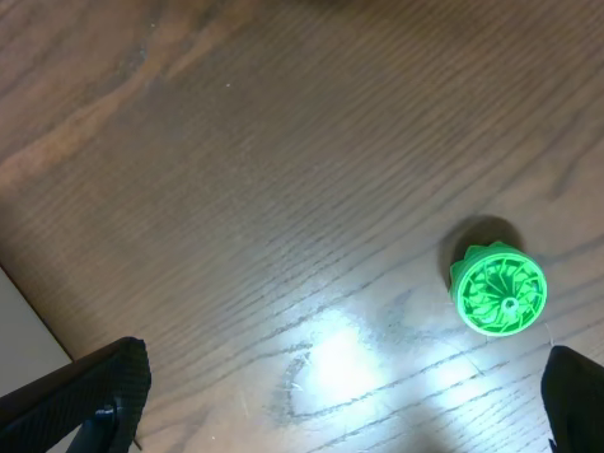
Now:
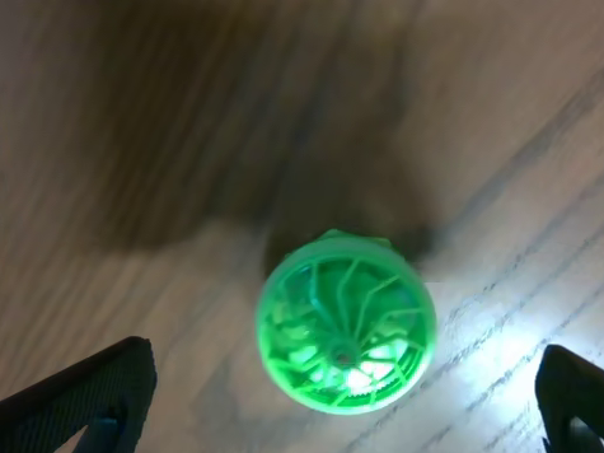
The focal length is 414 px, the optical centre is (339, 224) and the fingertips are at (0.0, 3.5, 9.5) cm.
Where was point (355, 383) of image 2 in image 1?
[510, 318]
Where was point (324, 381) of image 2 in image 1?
[495, 321]
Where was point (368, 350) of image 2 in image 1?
[518, 300]
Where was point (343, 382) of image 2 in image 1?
[501, 316]
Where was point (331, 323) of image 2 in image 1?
[500, 291]
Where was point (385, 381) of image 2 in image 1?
[525, 313]
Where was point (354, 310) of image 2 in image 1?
[510, 283]
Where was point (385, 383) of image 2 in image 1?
[525, 315]
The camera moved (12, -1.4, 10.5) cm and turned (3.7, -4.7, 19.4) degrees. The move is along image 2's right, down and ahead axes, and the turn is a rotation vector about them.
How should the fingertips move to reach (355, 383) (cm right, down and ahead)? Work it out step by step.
Same point in image 1: (510, 318)
Lens distortion: small
Without the rotation = (510, 318) rotated by (-3.7, 4.7, -19.4) degrees = (581, 279)
Shift in x = 581 − 355 = 226 px
Pixels from centre = 581 − 339 = 242 px
Depth = (focal length × move right − pixels from centre × move ahead) / shift = (414 × 12 − 242 × 10.5) / 226 = (4968 − 2541) / 226 = 2427 / 226 = 10.7 cm
Right of the camera = (x − centre x) × depth / focal length = (355 − 339) × 10.7 / 414 = 0.4 cm
Down from the camera = (y − centre y) × depth / focal length = (383 − 224) × 10.7 / 414 = 4.1 cm
From the fingertips = (right, down, depth) − fingertips = (0.4, 4.1, 10.7) − (0.0, 3.5, 9.5) = (0.4, 0.6, 1.2) cm
Is that point where the fingertips would close? maybe
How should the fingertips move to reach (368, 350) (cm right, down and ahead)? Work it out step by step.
Same point in image 1: (518, 300)
Lens distortion: small
Without the rotation = (518, 300) rotated by (-3.7, 4.7, -19.4) degrees = (582, 258)
Shift in x = 582 − 368 = 214 px
Pixels from centre = 582 − 339 = 243 px
Depth = (focal length × move right − pixels from centre × move ahead) / shift = (414 × 12 − 243 × 10.5) / 214 = (4968 − 2551.5) / 214 = 2416.5 / 214 = 11.3 cm
Right of the camera = (x − centre x) × depth / focal length = (368 − 339) × 11.3 / 414 = 0.8 cm
Down from the camera = (y − centre y) × depth / focal length = (350 − 224) × 11.3 / 414 = 3.4 cm
From the fingertips = (right, down, depth) − fingertips = (0.8, 3.4, 11.3) − (0.0, 3.5, 9.5) = (0.8, -0.1, 1.8) cm
Is that point where the fingertips would close? no
